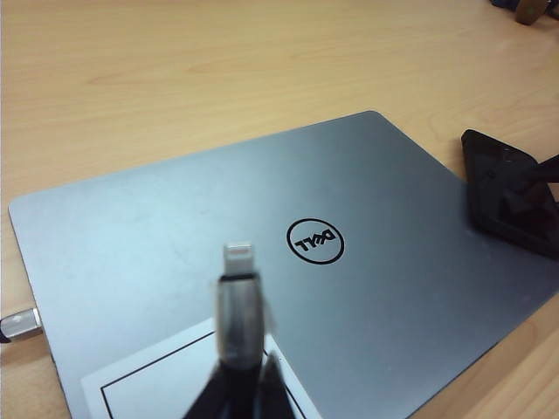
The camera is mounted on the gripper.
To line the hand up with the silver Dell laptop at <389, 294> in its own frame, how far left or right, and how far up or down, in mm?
72mm to the right; 89mm down
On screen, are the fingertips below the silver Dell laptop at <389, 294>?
Yes
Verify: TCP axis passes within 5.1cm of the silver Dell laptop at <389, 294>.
No
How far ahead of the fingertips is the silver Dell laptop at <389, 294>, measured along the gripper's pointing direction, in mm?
130mm
